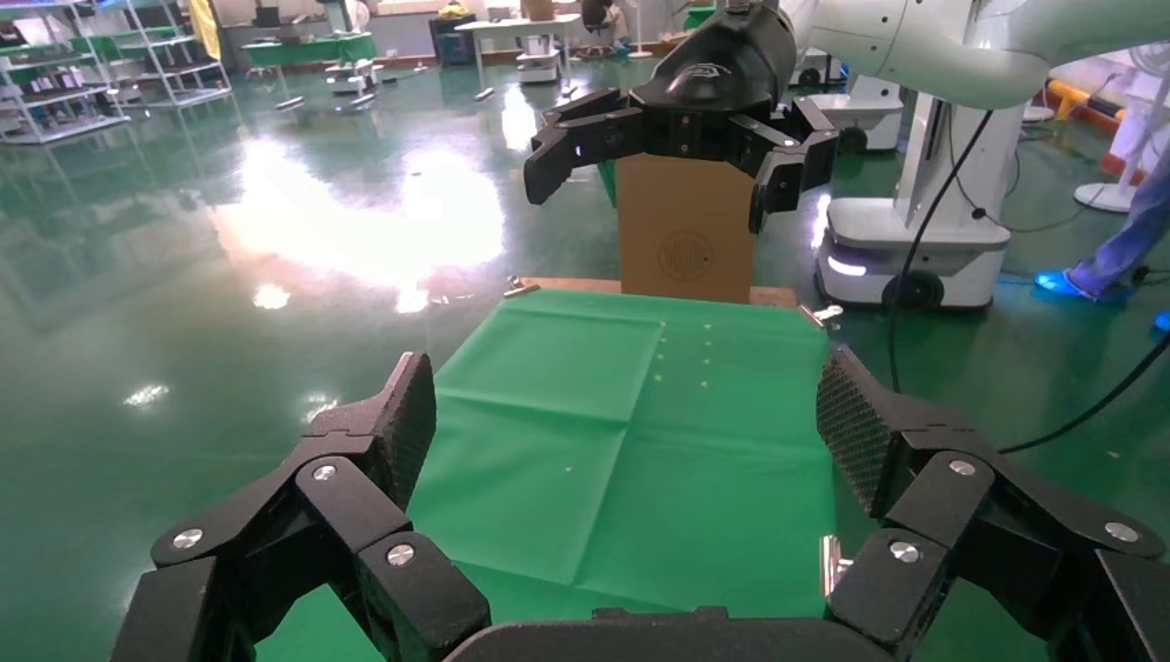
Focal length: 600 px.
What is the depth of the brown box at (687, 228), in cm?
160.0
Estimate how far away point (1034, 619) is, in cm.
9.9
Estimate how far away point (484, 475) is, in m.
0.750
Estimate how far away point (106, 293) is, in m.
2.566
